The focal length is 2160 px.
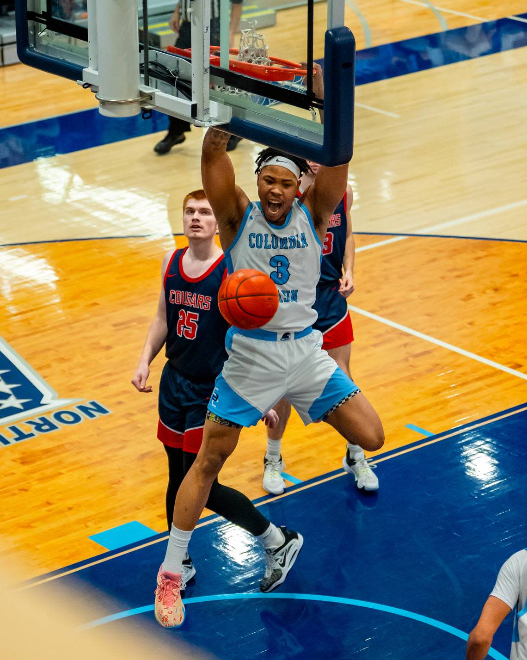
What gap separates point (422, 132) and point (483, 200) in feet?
13.1

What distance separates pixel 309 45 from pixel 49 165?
49.0ft

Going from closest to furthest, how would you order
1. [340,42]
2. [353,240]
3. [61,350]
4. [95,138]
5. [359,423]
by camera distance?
[340,42], [359,423], [353,240], [61,350], [95,138]

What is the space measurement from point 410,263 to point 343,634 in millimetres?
8694

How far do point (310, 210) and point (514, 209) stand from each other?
35.8ft

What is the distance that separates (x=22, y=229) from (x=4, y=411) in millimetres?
6120

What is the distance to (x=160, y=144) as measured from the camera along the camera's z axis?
24506 millimetres

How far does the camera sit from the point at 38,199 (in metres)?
22.1

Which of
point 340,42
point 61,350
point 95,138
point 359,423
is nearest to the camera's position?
point 340,42

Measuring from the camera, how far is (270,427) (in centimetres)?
1162

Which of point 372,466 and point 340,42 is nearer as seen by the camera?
point 340,42

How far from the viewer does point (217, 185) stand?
9903mm

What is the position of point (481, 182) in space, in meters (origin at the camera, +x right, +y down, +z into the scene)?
(2.26, -1.52, 22.35)

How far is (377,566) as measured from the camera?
11.5m

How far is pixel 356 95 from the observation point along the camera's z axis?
28339 mm

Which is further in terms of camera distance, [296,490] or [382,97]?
[382,97]

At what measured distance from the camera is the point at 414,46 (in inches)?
1258

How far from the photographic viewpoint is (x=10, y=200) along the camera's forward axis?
22.0 m

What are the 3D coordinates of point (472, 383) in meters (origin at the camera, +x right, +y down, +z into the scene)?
(1.47, 0.38, 15.18)

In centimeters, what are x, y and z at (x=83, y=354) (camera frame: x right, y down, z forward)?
(-134, 19, 1606)

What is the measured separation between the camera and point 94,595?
438 inches

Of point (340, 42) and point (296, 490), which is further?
point (296, 490)

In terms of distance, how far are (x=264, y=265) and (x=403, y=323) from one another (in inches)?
269
